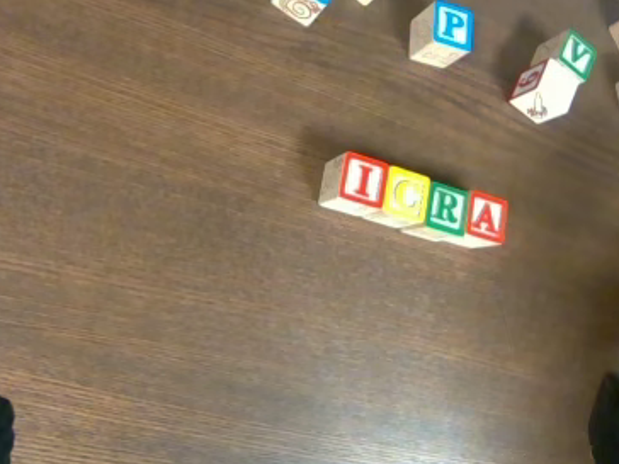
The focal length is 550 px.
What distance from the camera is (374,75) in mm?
379

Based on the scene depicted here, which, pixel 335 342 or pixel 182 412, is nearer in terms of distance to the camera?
pixel 182 412

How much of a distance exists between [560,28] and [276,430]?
381 mm

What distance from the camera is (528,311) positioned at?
0.407 meters

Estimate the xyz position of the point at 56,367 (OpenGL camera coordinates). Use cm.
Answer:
(-13.3, -7.2, -28.5)

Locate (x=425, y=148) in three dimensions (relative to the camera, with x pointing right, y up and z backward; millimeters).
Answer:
(81, 58, -389)

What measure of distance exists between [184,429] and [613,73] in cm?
43.6

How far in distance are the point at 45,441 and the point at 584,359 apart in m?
0.371

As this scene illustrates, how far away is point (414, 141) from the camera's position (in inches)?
15.18

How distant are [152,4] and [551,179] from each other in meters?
0.314

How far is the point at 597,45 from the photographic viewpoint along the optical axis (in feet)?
1.530

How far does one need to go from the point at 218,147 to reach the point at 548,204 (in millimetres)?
256

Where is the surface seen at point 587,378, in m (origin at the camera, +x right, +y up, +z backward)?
(0.207, -0.109, -0.422)

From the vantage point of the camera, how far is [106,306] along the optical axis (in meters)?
0.298

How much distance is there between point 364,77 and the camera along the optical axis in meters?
0.376

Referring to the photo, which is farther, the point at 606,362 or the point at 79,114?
the point at 606,362

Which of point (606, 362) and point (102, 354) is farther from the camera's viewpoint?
point (606, 362)

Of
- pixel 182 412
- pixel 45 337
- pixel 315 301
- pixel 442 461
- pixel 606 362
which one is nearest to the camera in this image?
pixel 45 337

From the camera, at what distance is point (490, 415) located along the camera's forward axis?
38.6 cm

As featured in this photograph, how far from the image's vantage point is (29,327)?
28.2 cm

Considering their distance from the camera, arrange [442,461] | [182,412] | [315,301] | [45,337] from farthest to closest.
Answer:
[442,461] → [315,301] → [182,412] → [45,337]

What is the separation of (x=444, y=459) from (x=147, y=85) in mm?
303

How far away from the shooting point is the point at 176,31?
329mm
